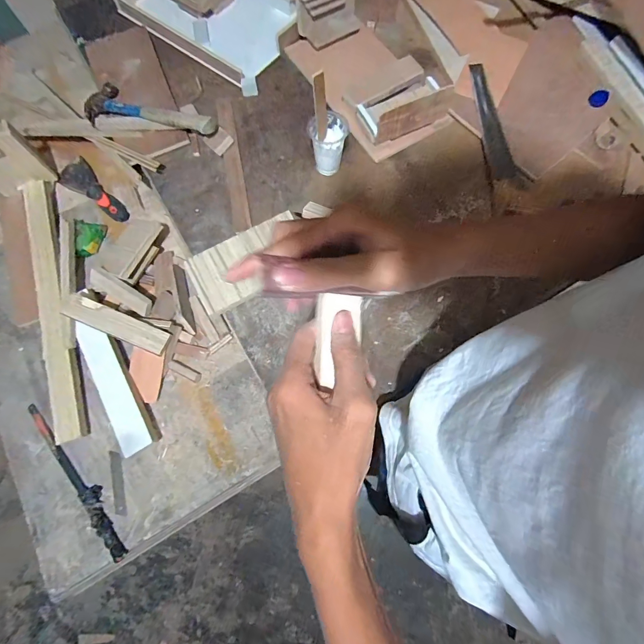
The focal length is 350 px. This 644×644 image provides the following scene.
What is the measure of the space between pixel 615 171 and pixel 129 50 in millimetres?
1028

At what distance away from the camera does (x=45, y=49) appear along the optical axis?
2.895 ft

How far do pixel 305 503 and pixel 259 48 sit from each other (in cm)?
99.2

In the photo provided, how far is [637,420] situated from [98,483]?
688 mm

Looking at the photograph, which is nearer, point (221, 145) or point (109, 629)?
point (221, 145)

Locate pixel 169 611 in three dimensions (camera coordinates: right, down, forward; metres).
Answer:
(-0.524, 0.996, 1.195)

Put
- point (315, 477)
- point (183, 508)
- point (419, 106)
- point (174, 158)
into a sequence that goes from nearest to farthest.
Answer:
point (315, 477) < point (183, 508) < point (419, 106) < point (174, 158)

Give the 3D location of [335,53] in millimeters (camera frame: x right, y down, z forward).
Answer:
(29, -587, 757)

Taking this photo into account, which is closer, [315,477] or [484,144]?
[315,477]

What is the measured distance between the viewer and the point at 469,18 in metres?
0.75

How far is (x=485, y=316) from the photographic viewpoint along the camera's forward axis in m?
0.59

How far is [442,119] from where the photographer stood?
66.8 cm

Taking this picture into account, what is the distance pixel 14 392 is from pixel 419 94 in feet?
3.04

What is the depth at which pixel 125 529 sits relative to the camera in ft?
1.81

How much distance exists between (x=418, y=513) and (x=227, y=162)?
67.4cm

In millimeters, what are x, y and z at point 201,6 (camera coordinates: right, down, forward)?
(-276, -726, 798)

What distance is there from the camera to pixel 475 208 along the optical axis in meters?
0.64

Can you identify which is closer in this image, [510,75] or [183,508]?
[183,508]

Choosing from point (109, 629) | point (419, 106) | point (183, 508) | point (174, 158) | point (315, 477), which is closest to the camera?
point (315, 477)

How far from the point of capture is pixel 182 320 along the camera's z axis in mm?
629

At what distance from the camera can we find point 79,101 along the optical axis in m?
0.81

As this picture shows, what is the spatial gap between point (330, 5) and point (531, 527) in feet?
3.05

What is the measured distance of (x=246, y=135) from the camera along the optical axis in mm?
706
